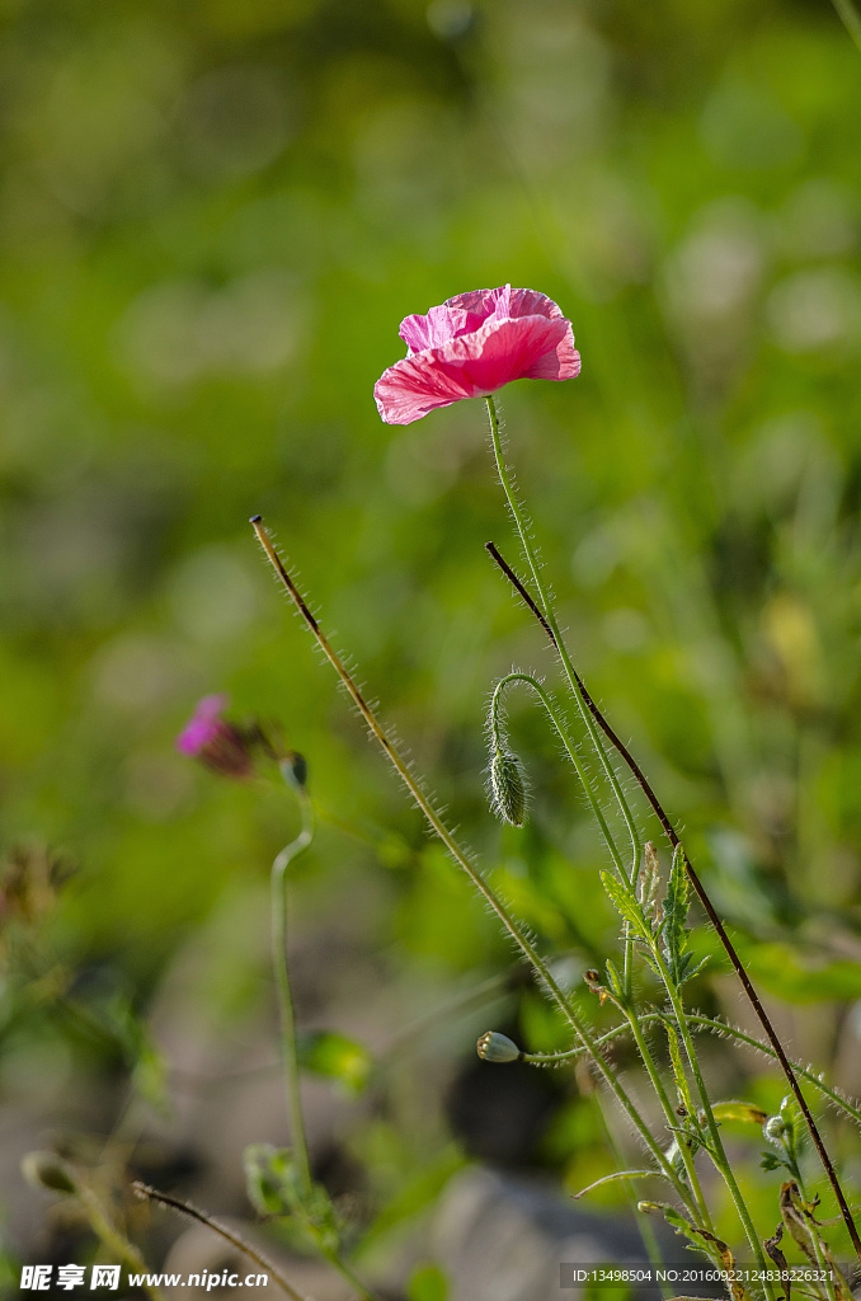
How much is the distance from the green leaf at pixel (677, 919) to the pink poppy flower at pixel (475, 350)?
Answer:
15.3 cm
Would you say the spot at pixel (522, 846) lies more than 100 cm from where the camera is?
Answer:
nope
What's the range from the camera to the pink poppy flower at pixel (475, 350)?
Answer:
Its depth is about 38.9 cm.
Give me the range from the camera to the green leaf at pixel (677, 919).
Answer:
About 39.7 cm from the camera.
Between the spot at pixel (533, 329) and the spot at pixel (845, 984), what's closest to the camera?
Answer:
The spot at pixel (533, 329) is nearer the lens.
What's the camera's distance to the spot at pixel (553, 356)?
Answer:
About 41.2 cm.
